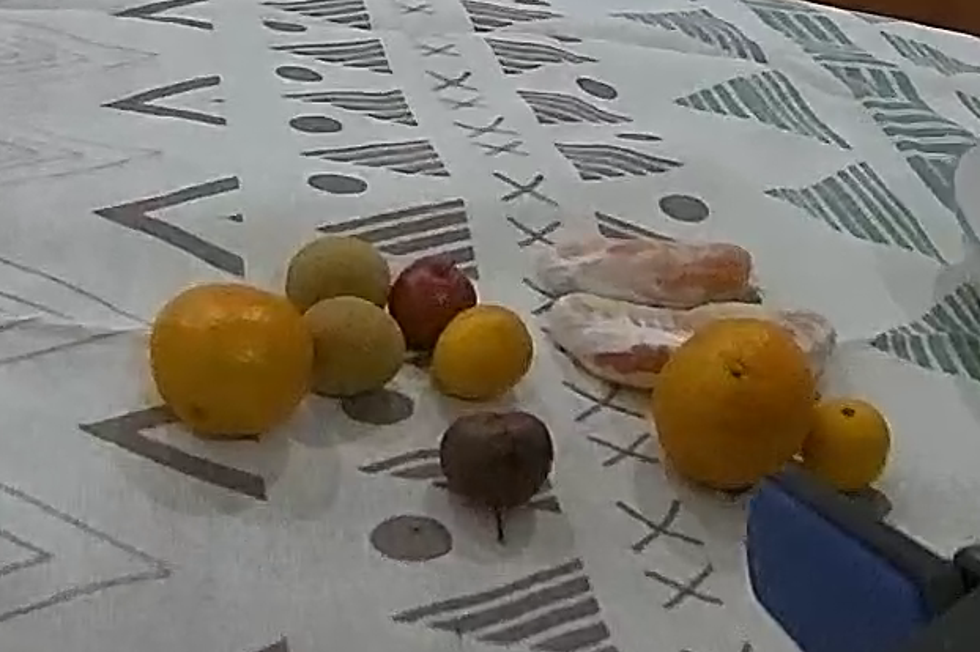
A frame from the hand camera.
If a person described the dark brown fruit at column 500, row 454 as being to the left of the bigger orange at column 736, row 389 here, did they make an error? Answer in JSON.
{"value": "no"}

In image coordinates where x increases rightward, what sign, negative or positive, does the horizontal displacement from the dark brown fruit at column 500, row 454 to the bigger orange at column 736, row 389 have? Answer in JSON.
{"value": "positive"}

